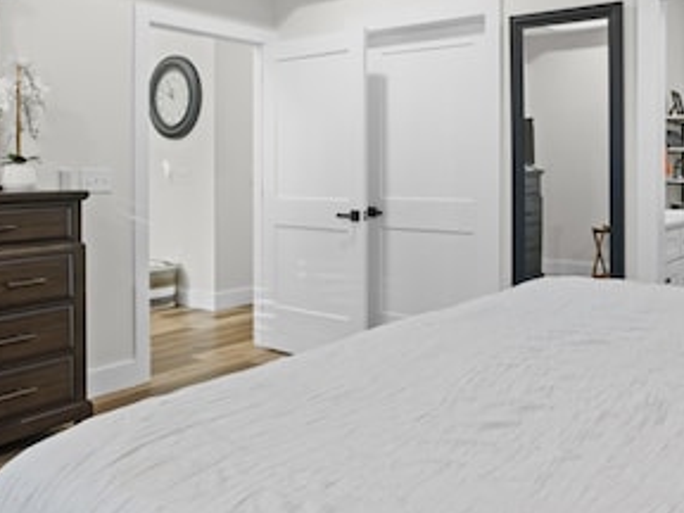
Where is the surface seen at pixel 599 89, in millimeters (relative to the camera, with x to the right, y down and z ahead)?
(1570, -1020, 4415)

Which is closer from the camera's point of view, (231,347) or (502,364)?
(502,364)

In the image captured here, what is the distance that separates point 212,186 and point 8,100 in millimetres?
2893

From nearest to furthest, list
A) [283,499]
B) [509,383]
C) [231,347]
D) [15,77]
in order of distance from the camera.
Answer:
[283,499], [509,383], [15,77], [231,347]

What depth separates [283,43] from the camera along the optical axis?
4730 millimetres

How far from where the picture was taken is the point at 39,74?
376 centimetres

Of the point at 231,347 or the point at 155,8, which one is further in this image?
the point at 231,347

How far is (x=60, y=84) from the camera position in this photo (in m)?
3.84

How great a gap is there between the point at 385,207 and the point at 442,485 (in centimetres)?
355

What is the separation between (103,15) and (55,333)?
1.70 metres

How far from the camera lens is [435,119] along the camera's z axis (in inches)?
168

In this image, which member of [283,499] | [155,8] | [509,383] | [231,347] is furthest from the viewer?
[231,347]

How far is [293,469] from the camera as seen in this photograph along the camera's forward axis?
1.10 m

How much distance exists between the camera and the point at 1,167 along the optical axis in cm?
356

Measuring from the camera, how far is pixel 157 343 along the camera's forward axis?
17.4 ft

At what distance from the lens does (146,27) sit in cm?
415

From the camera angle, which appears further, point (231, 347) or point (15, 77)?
point (231, 347)

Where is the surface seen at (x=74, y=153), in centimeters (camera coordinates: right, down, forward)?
(-135, -54, 393)

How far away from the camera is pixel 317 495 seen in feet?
3.35

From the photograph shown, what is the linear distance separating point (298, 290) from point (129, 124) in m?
1.46

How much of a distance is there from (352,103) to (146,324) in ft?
5.57

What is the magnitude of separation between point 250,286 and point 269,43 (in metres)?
2.40

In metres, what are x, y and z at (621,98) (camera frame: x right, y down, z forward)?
(1.36, -0.77, 3.53)
